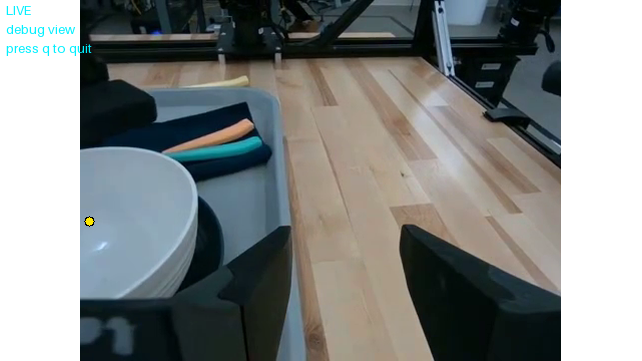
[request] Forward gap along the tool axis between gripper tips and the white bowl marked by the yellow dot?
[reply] about 4.7 inches
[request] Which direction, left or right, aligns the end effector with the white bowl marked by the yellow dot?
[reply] left
